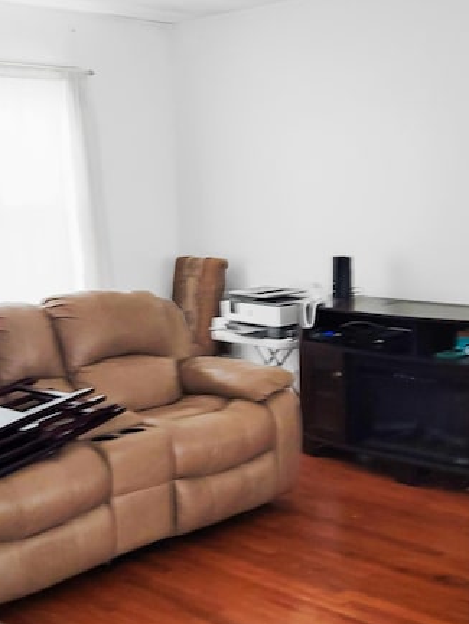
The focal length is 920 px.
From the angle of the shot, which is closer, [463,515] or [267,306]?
[463,515]

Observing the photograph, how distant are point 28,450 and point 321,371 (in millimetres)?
1812

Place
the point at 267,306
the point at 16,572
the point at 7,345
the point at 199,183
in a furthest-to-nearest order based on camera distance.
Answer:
1. the point at 199,183
2. the point at 267,306
3. the point at 7,345
4. the point at 16,572

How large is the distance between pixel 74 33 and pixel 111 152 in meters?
0.65

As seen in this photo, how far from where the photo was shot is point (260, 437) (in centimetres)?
370

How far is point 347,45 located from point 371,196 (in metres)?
0.77

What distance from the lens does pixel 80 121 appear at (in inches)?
201

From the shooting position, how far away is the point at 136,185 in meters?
5.50

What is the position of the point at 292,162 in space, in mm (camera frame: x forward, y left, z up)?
(5125, -317, 815)

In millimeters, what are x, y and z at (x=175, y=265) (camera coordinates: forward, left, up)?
(5706, 361, 278)

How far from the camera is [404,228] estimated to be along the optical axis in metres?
4.67

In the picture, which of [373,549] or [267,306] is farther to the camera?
[267,306]

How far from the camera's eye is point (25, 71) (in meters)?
4.85

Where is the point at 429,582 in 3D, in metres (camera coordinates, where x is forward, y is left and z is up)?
(3.12, -0.67, -0.94)

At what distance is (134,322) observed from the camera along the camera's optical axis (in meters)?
4.19

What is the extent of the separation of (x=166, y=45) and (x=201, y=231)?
111cm

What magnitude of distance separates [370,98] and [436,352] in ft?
4.52

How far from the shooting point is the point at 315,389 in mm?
4555

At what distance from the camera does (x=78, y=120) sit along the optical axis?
509 cm

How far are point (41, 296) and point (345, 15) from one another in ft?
7.02

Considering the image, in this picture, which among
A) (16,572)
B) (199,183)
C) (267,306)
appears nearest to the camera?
(16,572)

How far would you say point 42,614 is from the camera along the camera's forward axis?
9.97 ft

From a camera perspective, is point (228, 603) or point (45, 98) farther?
point (45, 98)
